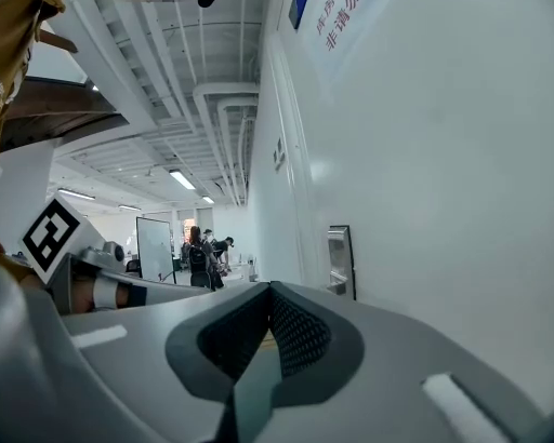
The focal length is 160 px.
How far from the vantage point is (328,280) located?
392 mm

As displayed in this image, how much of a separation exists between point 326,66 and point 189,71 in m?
1.48

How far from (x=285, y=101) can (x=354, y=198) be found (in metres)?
0.46

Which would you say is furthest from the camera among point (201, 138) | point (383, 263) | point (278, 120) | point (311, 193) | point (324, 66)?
point (201, 138)

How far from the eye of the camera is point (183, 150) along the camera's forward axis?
2.15 meters

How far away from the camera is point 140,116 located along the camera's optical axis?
113.2 cm

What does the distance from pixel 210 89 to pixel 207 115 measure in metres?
0.32

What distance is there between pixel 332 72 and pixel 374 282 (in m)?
0.39

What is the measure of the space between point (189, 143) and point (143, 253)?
1.60m

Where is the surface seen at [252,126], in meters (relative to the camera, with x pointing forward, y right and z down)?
(1.628, -0.269, -1.051)

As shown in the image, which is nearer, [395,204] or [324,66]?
[395,204]

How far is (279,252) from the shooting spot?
36.12 inches

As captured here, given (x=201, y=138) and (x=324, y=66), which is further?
(x=201, y=138)

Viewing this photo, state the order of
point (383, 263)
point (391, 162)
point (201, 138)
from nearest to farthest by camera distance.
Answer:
point (391, 162)
point (383, 263)
point (201, 138)

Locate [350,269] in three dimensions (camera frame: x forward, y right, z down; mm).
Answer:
(296, 139, 94)

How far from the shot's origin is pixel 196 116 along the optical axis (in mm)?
1373

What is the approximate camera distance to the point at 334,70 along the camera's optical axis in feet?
0.76

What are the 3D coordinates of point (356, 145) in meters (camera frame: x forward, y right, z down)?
(0.238, 0.133, -0.124)

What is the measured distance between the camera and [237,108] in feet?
4.43

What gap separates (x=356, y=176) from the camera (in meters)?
0.26

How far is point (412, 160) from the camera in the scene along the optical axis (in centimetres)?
14.9

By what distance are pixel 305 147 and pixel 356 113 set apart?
0.22 m

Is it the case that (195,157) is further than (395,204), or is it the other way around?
(195,157)
